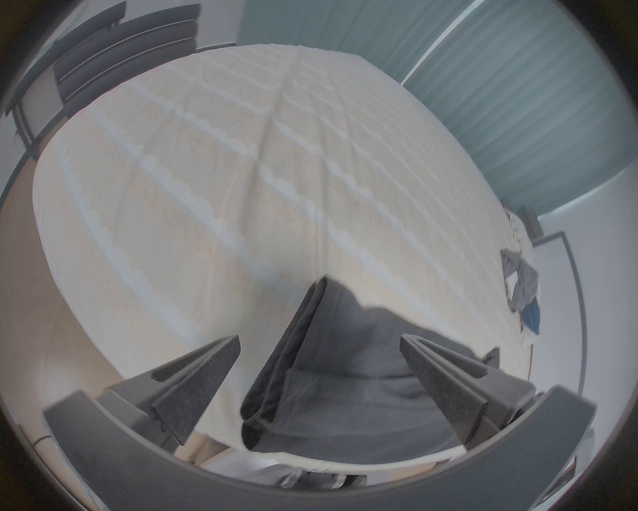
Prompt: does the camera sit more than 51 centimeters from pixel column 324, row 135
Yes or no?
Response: no

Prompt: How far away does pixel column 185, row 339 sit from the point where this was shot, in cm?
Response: Roughly 9.8 centimeters.

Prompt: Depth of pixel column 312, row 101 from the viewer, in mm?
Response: Approximately 239 millimeters.

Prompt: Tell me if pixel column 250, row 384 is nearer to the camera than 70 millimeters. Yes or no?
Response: no

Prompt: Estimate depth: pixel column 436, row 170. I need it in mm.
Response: I'd estimate 356 millimeters.

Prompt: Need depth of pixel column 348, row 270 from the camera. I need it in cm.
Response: Somewhere near 16.9 centimeters.

